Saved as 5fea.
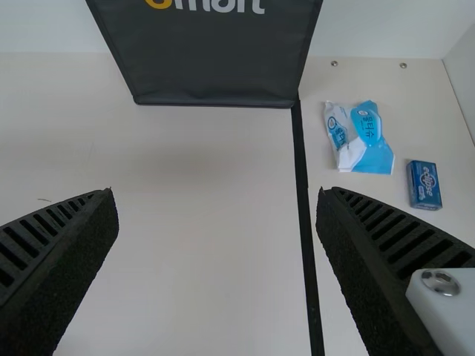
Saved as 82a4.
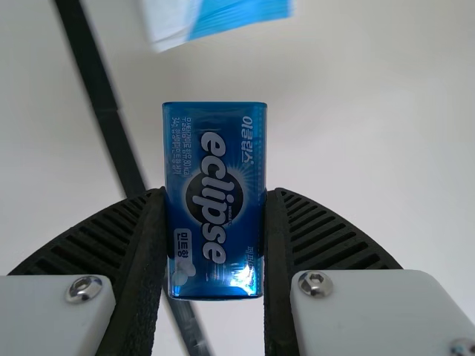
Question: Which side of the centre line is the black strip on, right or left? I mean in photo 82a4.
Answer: left

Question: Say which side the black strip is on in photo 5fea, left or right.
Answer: right

